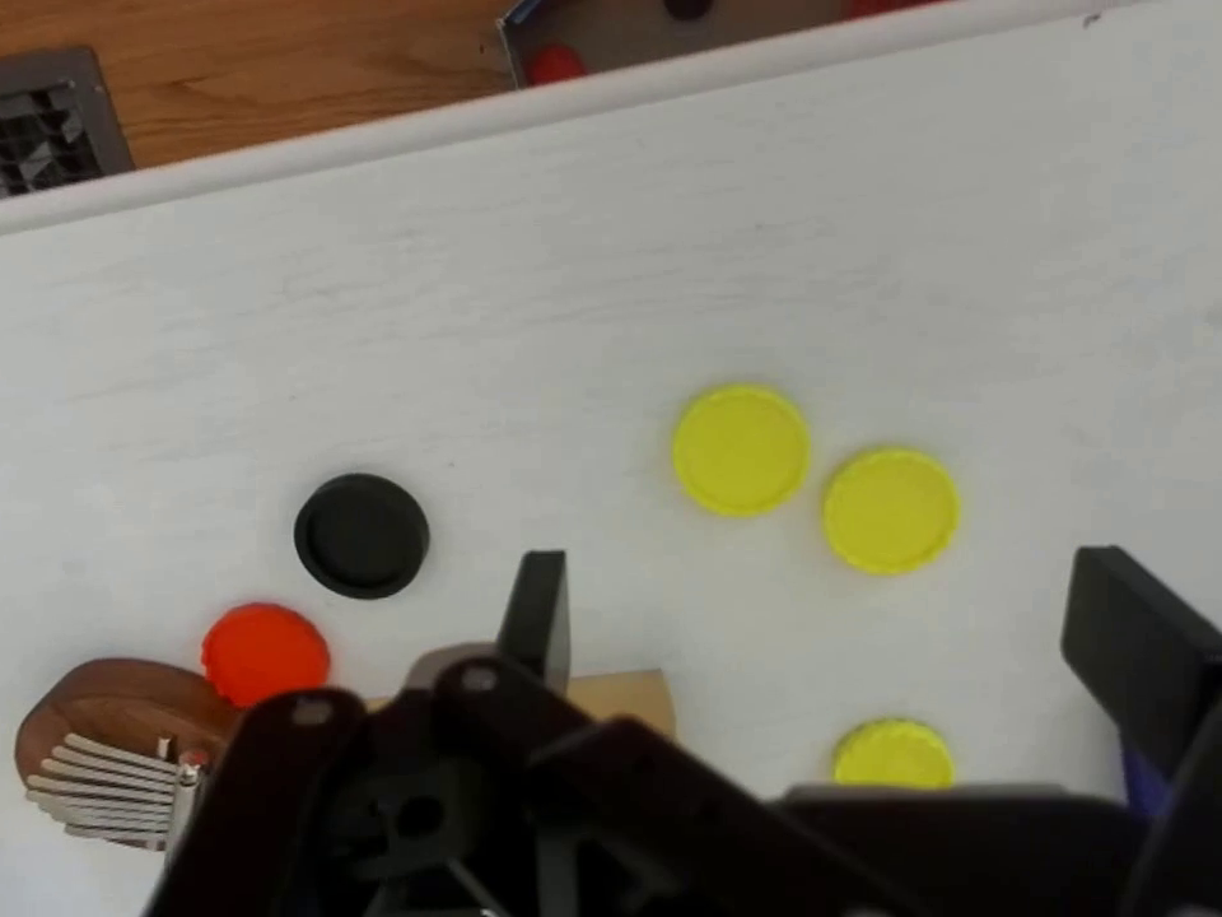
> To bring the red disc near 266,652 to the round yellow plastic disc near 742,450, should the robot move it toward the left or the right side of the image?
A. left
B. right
B.
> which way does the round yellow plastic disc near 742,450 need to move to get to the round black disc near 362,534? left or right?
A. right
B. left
B.
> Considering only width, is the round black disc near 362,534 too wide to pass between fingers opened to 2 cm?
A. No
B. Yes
B.
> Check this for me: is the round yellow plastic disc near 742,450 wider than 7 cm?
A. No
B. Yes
A.
